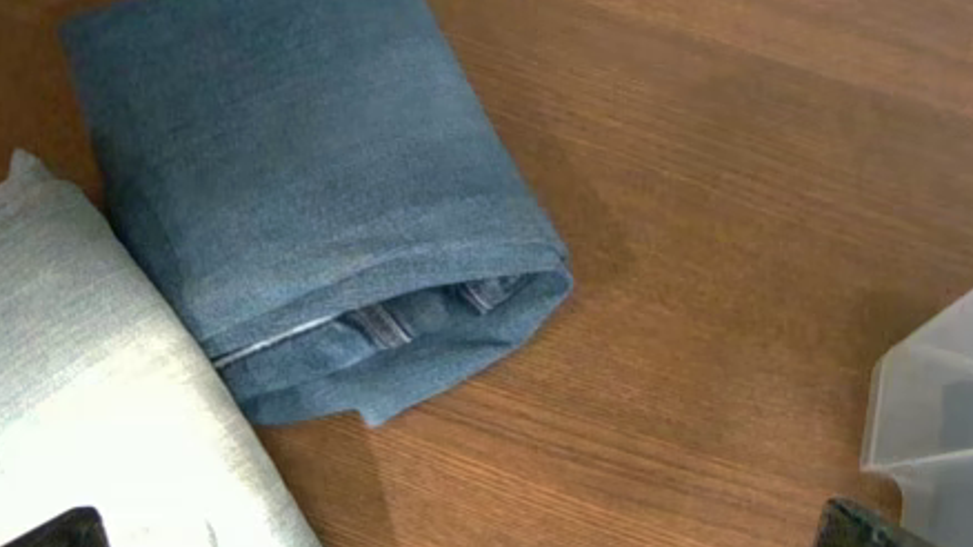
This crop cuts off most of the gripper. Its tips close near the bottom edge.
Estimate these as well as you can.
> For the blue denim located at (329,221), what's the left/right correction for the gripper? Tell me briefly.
That's 6 cm left.
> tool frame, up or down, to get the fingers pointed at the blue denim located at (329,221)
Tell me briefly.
Move the gripper down.
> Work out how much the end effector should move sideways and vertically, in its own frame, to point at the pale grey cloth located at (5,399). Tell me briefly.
Shift 19 cm left and 9 cm down.
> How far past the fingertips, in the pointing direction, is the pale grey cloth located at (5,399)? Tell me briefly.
Approximately 17 cm.
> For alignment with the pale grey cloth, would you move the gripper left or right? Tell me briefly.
Left.
